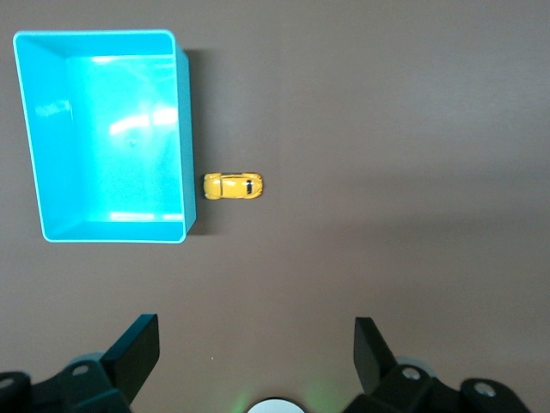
- Is the tool tip left of the car?
Options: No | Yes
- No
- In gripper-forward terms, how far away is the car from the tips?
Options: 88 cm | 179 cm | 44 cm | 22 cm
- 44 cm
